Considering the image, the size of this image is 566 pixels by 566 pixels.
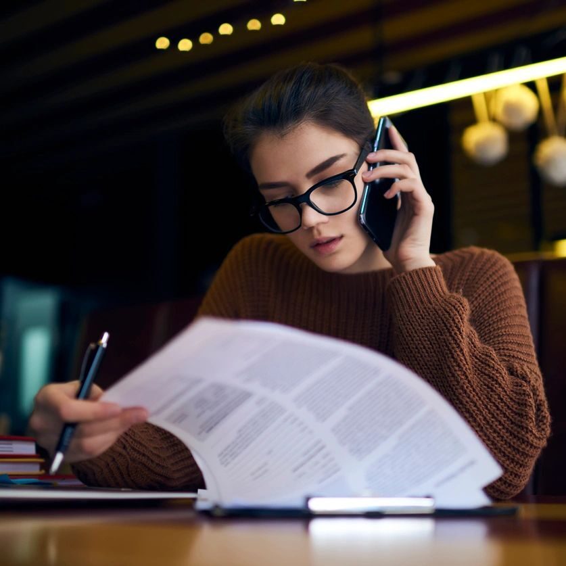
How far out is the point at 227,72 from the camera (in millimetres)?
5141

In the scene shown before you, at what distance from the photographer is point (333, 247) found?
131cm

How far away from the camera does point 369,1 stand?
4.11 metres

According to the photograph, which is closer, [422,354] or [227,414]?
[227,414]

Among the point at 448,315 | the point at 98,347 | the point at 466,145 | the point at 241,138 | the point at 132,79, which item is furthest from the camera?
the point at 132,79

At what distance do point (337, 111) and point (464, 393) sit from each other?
58 cm

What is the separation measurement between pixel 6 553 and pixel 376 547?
242 mm

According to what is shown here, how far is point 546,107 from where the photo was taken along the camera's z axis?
4.26 metres

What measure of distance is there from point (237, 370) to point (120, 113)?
5.58 m

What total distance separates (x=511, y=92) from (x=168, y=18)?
2125 mm

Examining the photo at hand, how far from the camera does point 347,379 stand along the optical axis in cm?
62

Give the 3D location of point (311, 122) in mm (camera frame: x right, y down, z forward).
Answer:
(52, -294, 1285)

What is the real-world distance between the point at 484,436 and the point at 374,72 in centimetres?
439

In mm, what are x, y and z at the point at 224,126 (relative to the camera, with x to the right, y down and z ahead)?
(-128, -342, 1529)

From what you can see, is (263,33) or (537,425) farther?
(263,33)

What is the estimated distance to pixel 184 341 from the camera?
57cm

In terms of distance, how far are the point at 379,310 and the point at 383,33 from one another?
11.8 feet

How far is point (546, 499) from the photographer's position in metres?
1.01

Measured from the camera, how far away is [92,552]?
451mm

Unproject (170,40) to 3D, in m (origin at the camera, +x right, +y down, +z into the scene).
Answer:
(-0.75, -1.61, 4.66)

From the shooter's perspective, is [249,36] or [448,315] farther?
[249,36]

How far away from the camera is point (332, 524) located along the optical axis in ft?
1.99

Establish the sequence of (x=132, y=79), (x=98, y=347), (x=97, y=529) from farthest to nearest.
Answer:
(x=132, y=79), (x=98, y=347), (x=97, y=529)
